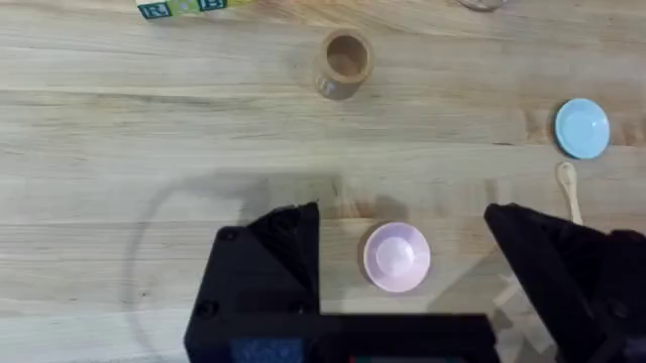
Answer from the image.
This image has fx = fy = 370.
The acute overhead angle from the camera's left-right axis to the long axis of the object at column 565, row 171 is 77°.
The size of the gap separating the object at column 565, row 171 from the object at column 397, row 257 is 200 millimeters.
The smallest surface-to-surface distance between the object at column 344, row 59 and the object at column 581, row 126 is 263 millimeters.
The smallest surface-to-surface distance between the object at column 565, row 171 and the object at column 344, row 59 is 281 millimeters.
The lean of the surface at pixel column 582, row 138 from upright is 85°.
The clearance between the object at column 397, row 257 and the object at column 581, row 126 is 221 millimeters.
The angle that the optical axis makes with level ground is 79°.
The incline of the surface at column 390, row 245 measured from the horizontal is 3°.
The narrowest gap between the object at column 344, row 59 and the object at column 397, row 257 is 149 millimeters.
